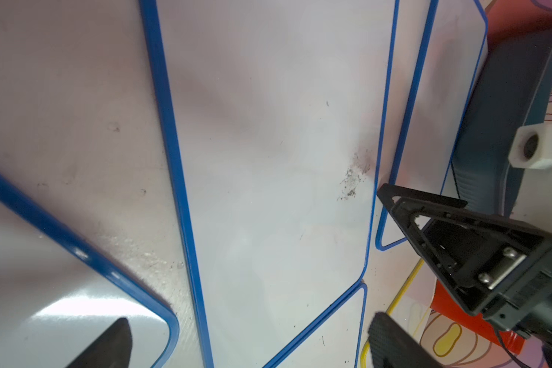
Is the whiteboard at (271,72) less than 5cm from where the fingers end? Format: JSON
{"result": false}
